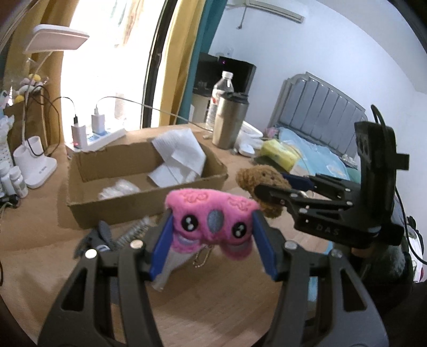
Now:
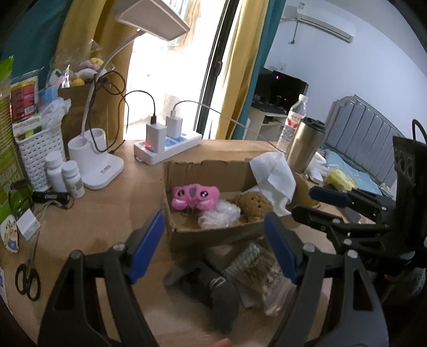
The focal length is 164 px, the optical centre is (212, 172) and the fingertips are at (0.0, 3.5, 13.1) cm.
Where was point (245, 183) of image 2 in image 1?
[156, 164]
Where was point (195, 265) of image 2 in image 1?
[89, 235]
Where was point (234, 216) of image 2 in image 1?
[129, 192]
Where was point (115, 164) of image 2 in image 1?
[50, 164]
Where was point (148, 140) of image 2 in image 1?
[74, 138]
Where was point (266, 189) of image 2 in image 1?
[174, 166]
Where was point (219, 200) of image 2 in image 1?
[121, 180]
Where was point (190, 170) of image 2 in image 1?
[97, 157]
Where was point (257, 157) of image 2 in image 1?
[160, 136]
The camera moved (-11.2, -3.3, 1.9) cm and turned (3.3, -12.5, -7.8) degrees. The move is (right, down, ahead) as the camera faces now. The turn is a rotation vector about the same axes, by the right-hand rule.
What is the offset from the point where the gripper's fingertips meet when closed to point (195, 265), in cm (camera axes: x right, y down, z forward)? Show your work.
Match in image 1: (89, 235)
Lens distortion: too large to triangulate
Depth by eye ≈ 16.2 cm
Right of the camera ≈ -1.9 cm
Down from the camera ≈ 10.4 cm
From the fingertips = (right, down, depth) - fingertips = (-1.9, 10.4, 16.2) - (0.0, 3.5, 13.1) = (-1.9, 6.9, 3.1) cm
Between the fingers? no
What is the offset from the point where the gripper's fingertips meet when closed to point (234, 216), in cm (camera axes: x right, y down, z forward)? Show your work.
Match in image 1: (129, 192)
Lens distortion: too large to triangulate
Depth by eye ≈ 23.9 cm
Right of the camera = (x - centre x) · depth / focal length = (234 - 212) · 23.9 / 164 = 3.2 cm
Down from the camera = (y - centre y) · depth / focal length = (216 - 172) · 23.9 / 164 = 6.4 cm
From the fingertips = (right, down, depth) - fingertips = (3.2, 6.4, 23.9) - (0.0, 3.5, 13.1) = (3.2, 2.9, 10.8) cm
Between the fingers? no
